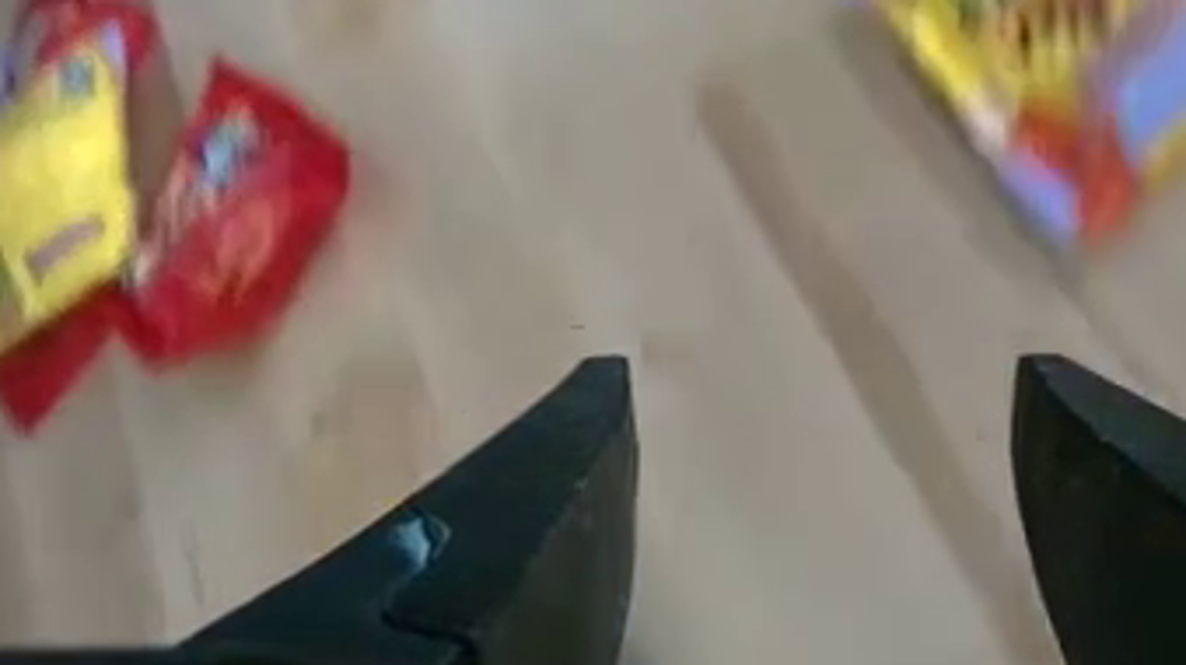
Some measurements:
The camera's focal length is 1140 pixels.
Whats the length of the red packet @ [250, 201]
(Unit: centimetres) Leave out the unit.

7.3

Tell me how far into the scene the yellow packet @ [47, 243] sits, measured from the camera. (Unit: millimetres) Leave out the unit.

297

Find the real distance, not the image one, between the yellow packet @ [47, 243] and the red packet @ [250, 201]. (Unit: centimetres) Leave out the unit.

6.0

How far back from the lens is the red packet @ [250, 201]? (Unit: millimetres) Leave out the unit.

288

